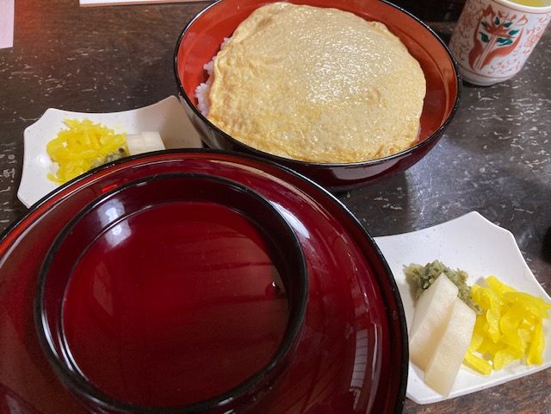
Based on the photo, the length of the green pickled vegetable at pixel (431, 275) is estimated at 4 cm.
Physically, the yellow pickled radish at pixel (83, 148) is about 4 cm in length.
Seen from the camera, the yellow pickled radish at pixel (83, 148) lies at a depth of 35 cm.
